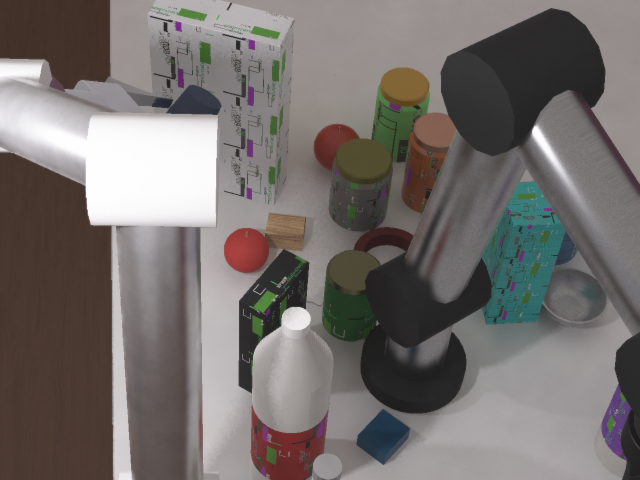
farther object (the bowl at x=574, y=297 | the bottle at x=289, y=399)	the bowl
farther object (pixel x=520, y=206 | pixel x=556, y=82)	pixel x=520, y=206
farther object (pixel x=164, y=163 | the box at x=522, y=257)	the box at x=522, y=257
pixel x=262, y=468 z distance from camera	4.8 feet
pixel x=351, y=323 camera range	5.3 feet
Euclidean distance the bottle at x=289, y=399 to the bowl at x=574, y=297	1.8 feet
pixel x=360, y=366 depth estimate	5.3 feet
